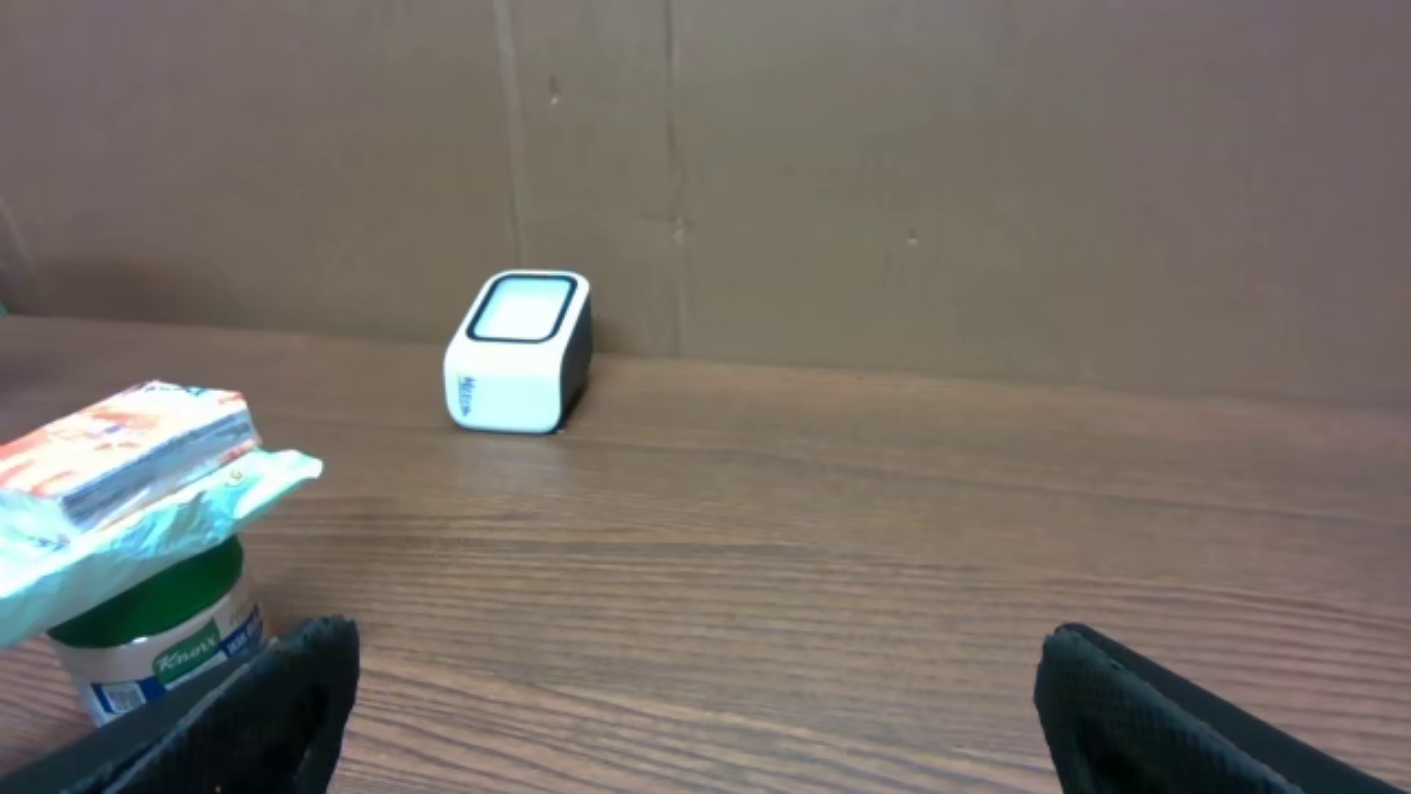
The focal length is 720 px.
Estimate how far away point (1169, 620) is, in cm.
34.4
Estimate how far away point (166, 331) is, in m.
0.75
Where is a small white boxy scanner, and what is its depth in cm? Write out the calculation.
Pixel: (521, 345)
Edges: (448, 350), (591, 350)
Apparent size = 591 - 448 = 143 px
Physical size ~ 10.9 cm
Distance = focal length * physical size / apparent size = 720 * 10.9 / 143 = 54.9 cm
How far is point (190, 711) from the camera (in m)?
0.07
